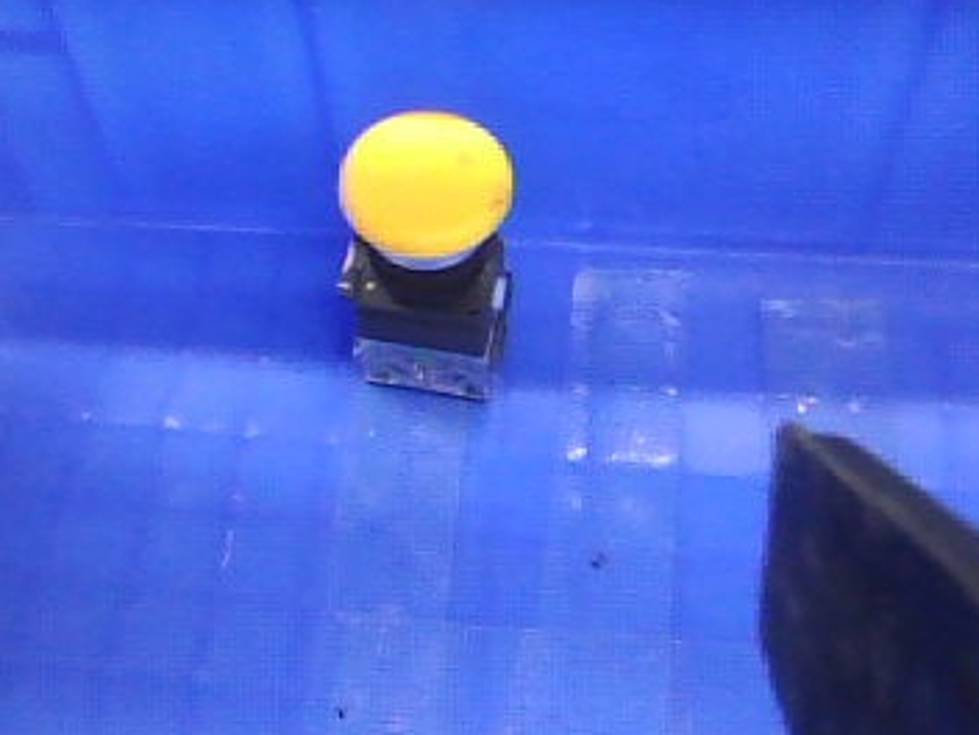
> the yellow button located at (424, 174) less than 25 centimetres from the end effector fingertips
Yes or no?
Yes
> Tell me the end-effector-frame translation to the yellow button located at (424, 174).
Right 1.4 centimetres, down 3.5 centimetres, forward 18.6 centimetres
